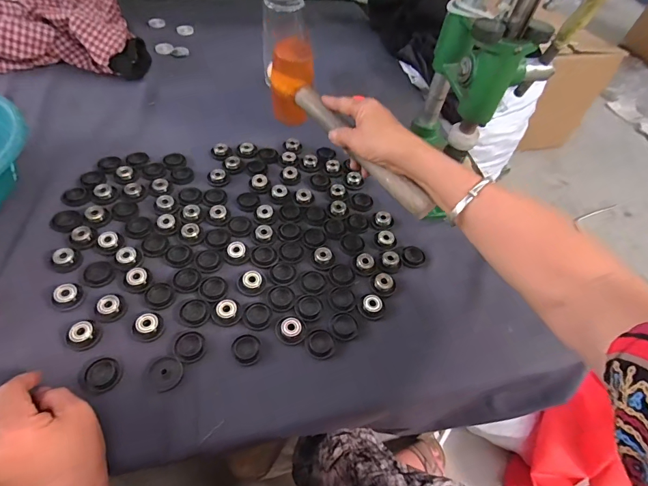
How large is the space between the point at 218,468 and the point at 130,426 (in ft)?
1.48

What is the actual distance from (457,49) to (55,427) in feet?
2.00

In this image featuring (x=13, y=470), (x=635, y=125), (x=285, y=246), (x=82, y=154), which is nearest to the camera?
(x=13, y=470)

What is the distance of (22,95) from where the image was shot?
630 mm

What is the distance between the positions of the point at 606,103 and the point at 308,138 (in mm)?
1890

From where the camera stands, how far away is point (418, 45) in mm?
780

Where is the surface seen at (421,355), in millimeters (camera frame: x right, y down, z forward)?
(113, 131, 443)

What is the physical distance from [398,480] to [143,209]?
46.0 cm

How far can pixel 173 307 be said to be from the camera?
420mm

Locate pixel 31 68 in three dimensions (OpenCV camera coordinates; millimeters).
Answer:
(-531, -316, 677)

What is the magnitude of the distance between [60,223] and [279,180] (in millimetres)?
289

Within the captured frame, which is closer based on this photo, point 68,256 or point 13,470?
point 13,470

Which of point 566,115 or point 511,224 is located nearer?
point 511,224

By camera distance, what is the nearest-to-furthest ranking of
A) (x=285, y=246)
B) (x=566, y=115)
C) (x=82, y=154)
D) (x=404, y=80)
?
(x=285, y=246), (x=82, y=154), (x=404, y=80), (x=566, y=115)

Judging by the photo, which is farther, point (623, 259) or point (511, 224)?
point (623, 259)

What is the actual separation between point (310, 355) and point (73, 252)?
30.4cm

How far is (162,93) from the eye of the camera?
663mm

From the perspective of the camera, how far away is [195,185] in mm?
539

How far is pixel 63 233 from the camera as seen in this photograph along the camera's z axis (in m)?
0.47

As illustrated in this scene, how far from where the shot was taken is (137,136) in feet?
1.94

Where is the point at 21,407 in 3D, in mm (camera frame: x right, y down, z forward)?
(-239, 130, 294)

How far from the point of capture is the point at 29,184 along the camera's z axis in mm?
493

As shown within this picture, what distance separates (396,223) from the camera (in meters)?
0.54
